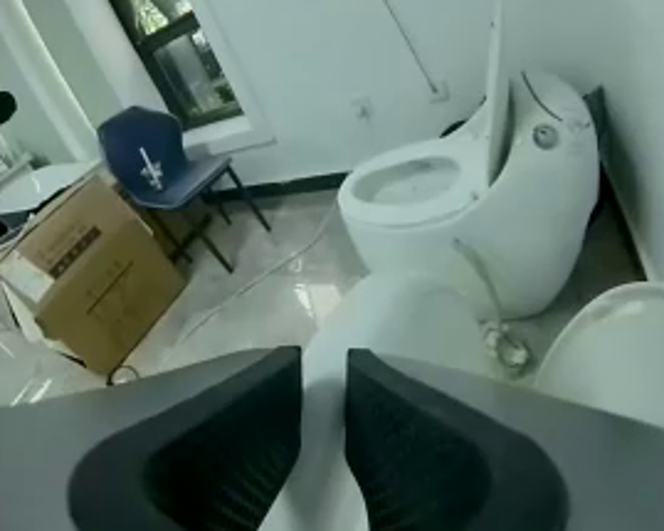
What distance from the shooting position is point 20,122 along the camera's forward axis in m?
2.621

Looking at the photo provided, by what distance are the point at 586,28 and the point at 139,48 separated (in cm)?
244.8

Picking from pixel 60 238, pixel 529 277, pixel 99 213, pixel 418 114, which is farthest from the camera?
pixel 418 114

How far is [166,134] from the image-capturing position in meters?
1.676

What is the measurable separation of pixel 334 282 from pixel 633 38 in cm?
118.5

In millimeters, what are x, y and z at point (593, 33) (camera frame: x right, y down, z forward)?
(869, -696, 908)

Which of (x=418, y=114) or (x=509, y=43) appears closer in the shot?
(x=509, y=43)

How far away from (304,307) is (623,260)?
1.048 m

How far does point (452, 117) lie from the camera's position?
1430mm

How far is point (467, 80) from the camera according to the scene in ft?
4.224

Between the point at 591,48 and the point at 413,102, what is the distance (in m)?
0.721

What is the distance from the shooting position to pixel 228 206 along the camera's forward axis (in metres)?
2.228

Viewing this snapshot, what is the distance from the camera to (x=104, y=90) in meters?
2.120

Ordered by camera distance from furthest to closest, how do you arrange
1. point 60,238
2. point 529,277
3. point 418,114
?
point 418,114, point 60,238, point 529,277

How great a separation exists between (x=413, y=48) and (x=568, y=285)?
3.318 ft

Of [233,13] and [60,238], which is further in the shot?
[233,13]

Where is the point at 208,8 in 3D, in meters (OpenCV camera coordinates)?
(-0.574, -1.148, 1.380)

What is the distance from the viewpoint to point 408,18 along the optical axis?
118.0cm

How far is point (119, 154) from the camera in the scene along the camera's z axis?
1502 millimetres

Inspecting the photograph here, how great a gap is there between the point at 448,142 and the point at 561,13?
0.675 meters

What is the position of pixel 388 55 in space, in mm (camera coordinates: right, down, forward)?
(236, -825, 1317)

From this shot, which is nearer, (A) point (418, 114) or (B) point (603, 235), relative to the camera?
(B) point (603, 235)

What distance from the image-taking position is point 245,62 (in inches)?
60.68
